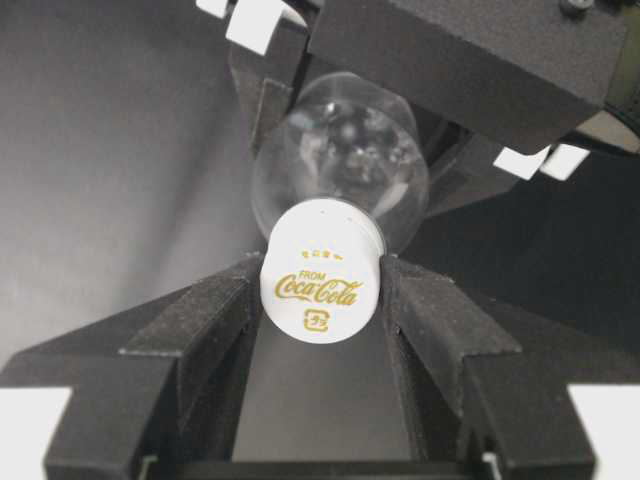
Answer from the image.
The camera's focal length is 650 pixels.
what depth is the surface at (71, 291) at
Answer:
0.388 m
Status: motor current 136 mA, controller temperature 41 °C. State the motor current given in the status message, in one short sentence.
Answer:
The motor current is 136 mA.
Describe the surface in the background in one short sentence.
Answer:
It is a plain, smooth, dark grey surface.
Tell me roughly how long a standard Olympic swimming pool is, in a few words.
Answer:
50 metres long
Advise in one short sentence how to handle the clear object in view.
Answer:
Grip it gently and evenly from both sides so that it isn't crushed or dropped.
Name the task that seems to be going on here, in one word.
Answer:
Grasping
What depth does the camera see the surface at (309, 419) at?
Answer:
0.406 m
